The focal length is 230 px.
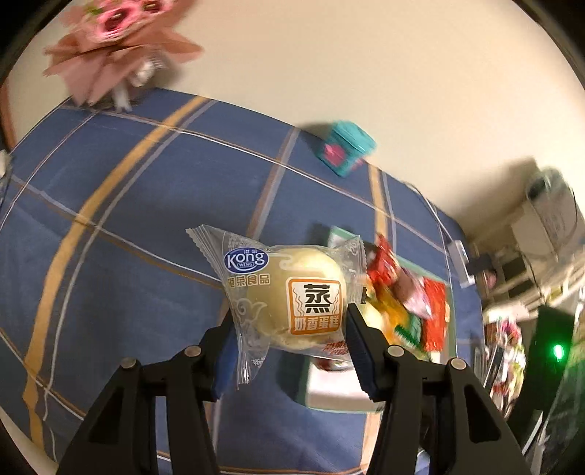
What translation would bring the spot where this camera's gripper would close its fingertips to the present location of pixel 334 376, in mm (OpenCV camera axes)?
(52, 114, 104)

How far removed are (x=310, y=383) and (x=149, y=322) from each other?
0.186 meters

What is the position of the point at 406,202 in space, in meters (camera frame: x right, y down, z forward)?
(0.272, -0.114, 0.475)

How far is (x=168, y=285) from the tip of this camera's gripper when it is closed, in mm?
155

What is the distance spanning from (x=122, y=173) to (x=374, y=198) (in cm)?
44.8

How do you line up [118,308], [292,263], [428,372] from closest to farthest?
[428,372] → [292,263] → [118,308]

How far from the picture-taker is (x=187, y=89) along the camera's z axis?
373 millimetres

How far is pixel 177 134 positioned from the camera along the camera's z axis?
31.1 centimetres

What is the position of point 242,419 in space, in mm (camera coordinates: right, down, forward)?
(-49, 170, 177)

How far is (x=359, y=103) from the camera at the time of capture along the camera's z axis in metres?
0.379

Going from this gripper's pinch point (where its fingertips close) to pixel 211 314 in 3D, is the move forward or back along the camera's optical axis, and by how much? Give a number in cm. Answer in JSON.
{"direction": "forward", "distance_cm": 8.8}

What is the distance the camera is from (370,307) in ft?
0.804

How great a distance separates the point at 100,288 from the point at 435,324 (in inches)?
17.56

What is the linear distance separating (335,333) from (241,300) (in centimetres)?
4.7

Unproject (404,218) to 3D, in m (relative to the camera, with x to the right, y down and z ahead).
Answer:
(0.242, -0.070, 0.437)

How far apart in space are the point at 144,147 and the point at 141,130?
0.174 feet

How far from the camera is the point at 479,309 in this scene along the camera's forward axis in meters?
0.437

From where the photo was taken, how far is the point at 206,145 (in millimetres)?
323

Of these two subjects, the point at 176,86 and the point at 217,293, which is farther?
the point at 176,86

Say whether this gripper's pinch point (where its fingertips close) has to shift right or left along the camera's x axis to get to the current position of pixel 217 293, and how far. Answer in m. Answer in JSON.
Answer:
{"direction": "left", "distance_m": 0.080}

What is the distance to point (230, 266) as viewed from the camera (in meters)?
0.099

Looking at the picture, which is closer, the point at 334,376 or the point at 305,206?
the point at 334,376

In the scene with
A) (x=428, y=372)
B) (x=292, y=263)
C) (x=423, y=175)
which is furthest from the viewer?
(x=423, y=175)

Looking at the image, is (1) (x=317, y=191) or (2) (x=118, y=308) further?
(1) (x=317, y=191)

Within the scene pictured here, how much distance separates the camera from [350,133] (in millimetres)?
351

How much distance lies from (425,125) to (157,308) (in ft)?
1.915

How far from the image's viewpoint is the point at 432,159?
1.451ft
